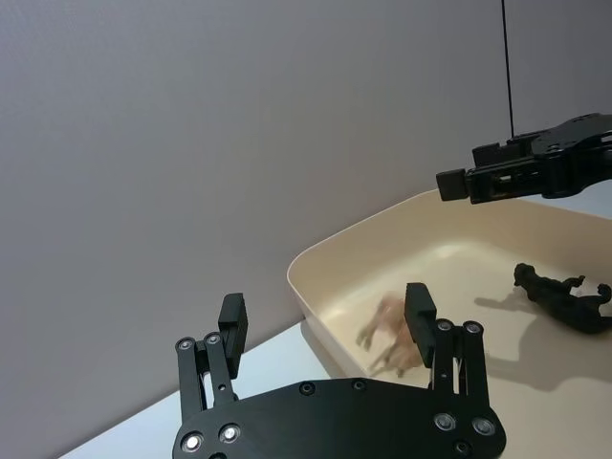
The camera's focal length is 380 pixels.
> Could you tell me how far apart point <531, 36> and point <597, 40> really are?
A. 14.9 cm
B. 6.5 cm
C. 9.9 cm
D. 4.3 cm
A
> Could you tell me how far apart point <275, 79> and point <30, 434> really are?
A. 11.2 cm
B. 21.1 cm
C. 39.9 cm
C
> Could you tell me how far apart point <34, 64> and point <579, 434> really are?
A. 9.6 cm
B. 45.6 cm
C. 20.9 cm
D. 99.5 cm
B
> What is the depth value of point <275, 79>?
A. 67.5 cm
B. 34.8 cm
B
> How much further from the lens than point <579, 434> is point <597, 40>?
A. 63.2 cm
B. 6.4 cm
C. 29.4 cm
D. 13.7 cm
C
> What's the distance to point <382, 129> from the camera position?
A. 22.3 cm
B. 42.2 cm
B
